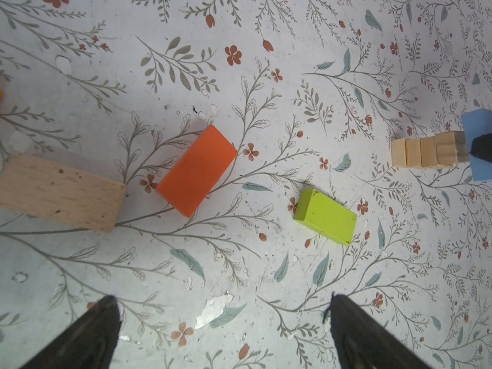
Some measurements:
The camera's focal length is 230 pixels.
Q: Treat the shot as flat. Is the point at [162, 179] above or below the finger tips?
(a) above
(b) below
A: (a) above
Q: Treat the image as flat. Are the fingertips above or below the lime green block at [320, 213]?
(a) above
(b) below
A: (b) below
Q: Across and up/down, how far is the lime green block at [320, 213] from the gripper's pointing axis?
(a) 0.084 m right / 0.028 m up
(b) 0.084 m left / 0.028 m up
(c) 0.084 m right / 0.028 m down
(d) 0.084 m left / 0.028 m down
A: (c) 0.084 m right / 0.028 m down
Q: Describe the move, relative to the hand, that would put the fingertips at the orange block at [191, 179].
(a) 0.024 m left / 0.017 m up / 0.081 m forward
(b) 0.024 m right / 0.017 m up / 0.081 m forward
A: (a) 0.024 m left / 0.017 m up / 0.081 m forward
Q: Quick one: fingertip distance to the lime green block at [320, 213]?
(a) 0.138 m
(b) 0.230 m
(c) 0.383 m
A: (a) 0.138 m
